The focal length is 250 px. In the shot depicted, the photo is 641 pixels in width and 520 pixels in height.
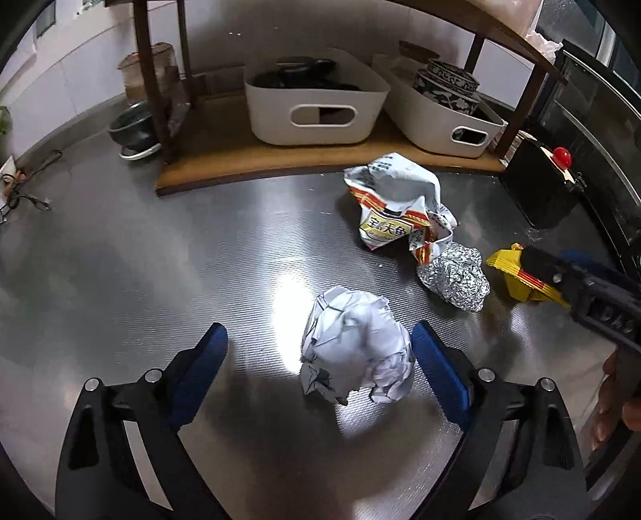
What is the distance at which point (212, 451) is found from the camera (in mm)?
98

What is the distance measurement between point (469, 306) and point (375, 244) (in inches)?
3.03

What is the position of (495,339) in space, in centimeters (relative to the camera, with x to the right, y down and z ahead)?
(13.6, 6.3, 14.8)

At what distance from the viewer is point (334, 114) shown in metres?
0.199

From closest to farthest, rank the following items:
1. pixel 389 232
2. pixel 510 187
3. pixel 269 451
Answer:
1. pixel 269 451
2. pixel 389 232
3. pixel 510 187

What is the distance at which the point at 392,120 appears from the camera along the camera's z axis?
0.275 metres

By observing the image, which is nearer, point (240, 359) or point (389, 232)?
point (240, 359)

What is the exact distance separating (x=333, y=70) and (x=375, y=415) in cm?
40.8

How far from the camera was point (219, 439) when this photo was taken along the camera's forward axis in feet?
0.337

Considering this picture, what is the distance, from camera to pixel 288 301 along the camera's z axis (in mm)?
152

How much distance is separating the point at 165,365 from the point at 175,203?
13.6cm

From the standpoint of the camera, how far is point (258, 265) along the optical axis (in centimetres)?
16.3

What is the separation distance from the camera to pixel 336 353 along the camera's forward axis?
0.103 meters

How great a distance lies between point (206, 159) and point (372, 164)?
0.159m

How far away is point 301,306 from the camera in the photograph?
15.1 cm

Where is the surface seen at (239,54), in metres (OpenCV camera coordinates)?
(-0.122, -0.309, 0.262)

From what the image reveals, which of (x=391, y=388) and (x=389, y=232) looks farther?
(x=389, y=232)

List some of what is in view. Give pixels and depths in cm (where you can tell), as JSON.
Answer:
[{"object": "dark bowl", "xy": [134, 130], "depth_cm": 17.8}, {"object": "crumpled white paper ball", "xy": [357, 344], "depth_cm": 10.2}, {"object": "wooden shelf", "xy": [281, 160], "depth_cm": 21.2}, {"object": "white-and-red snack wrapper", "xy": [395, 212], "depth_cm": 15.3}, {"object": "oven", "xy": [601, 132]}, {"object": "foil ball", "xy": [455, 278], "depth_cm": 13.3}]
